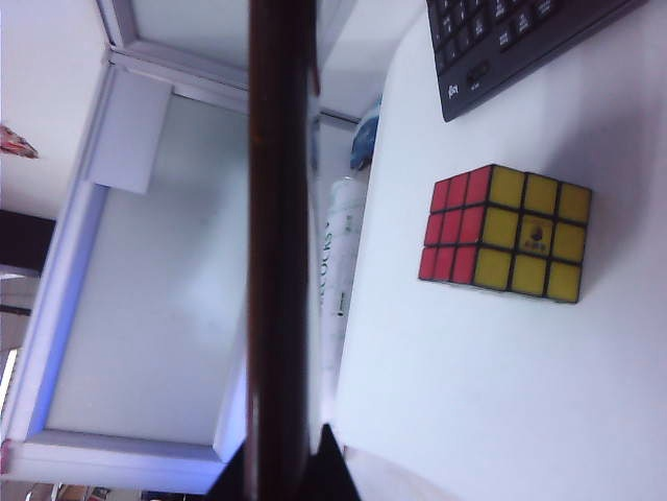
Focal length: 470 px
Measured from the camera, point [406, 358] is 15.9 inches away.
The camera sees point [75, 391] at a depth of 26.8 inches.
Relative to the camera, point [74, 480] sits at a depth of 25.4 inches.
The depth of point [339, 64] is 26.5 inches.
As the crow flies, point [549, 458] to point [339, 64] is 22.9 inches.
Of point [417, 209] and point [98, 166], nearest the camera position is point [417, 209].
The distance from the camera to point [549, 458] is 9.1 inches.
